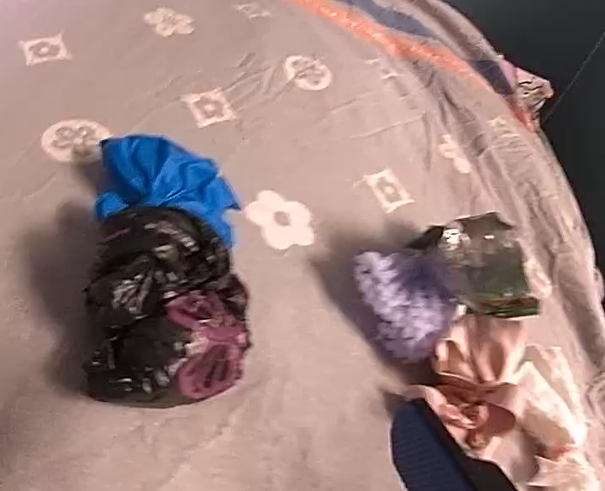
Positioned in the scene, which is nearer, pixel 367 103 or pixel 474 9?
pixel 367 103

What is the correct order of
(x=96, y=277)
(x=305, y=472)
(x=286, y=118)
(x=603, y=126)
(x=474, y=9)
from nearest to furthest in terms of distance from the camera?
(x=96, y=277), (x=305, y=472), (x=286, y=118), (x=603, y=126), (x=474, y=9)

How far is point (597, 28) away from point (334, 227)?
1.548m

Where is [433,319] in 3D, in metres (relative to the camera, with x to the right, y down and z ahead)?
(0.075, 0.040, 0.284)

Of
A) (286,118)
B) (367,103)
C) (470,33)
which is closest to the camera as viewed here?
(286,118)

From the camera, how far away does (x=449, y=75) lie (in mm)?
602

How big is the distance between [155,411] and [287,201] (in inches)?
6.94

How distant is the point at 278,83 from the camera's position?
42.2 centimetres

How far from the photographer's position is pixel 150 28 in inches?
15.98

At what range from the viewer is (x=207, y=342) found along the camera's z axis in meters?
0.190

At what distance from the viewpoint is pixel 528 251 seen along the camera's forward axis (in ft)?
1.471

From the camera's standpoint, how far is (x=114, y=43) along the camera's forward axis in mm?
373

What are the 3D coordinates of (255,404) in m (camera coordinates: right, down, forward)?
(-0.020, 0.071, 0.223)

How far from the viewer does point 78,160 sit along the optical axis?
0.278 m

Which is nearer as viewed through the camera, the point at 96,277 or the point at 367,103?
the point at 96,277

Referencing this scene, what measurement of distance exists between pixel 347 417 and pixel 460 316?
9.5 centimetres

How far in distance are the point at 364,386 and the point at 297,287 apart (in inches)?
2.62

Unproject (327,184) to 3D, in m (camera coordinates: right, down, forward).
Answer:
(0.018, -0.044, 0.369)

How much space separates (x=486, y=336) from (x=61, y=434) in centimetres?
22.3

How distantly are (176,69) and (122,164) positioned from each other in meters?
0.164

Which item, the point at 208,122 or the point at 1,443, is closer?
the point at 1,443

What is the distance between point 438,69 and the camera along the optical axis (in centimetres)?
60.8

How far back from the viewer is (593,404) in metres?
0.351
